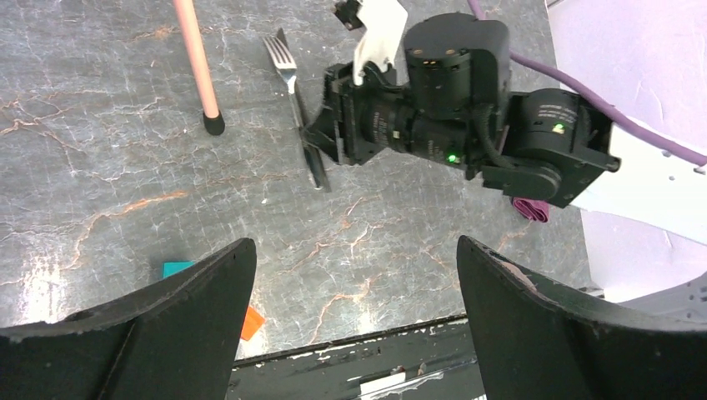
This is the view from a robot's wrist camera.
[request] How far away along the pointing direction is the fork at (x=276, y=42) from the gripper fingertips? (in centimetres) Use a full sentence.
[reply] Along the tool axis, the fork sits beyond the tool tip by 34.6 cm.
[request] Relative to where the hand is now, is the fork left or right? Use a full sentence.
[reply] Horizontally, the fork is offset from the gripper to the left.
